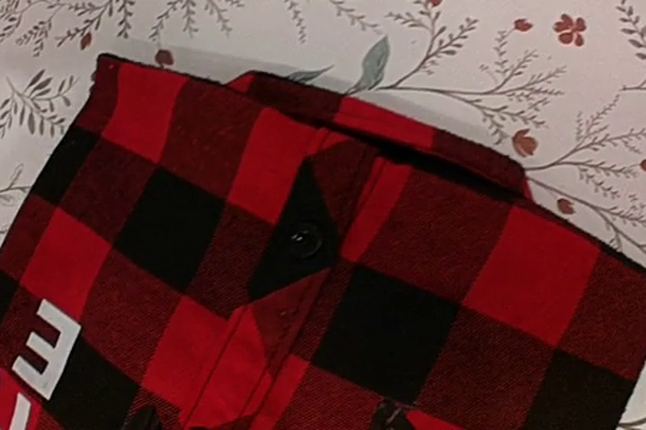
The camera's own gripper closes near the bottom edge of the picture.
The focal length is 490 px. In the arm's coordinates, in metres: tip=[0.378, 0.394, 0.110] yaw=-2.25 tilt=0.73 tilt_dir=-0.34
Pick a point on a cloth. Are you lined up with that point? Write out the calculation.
Cloth: pixel (261, 259)
Where the gripper would land if lowered straight down: (322, 374)
Error right in the picture ≈ -0.021 m
Error up in the picture ≈ 0.041 m
Picture right, in the arm's axes = (cos(yaw), sin(yaw)) = (cos(-2.25), sin(-2.25)) = (-0.628, -0.778)
Picture up, in the arm's axes = (-sin(yaw), cos(yaw)) = (0.778, -0.628)
Move = error right × picture right + error up × picture up = -0.021 × (-0.628, -0.778) + 0.041 × (0.778, -0.628) = (0.045, -0.009) m
Goal = tip + move = (0.378, 0.394) + (0.045, -0.009) = (0.423, 0.385) m
Distance to move = √(0.045² + (-0.009)²) = 0.046 m
Lined up (within 0.02 m)? 0.046 ≥ 0.02, so no
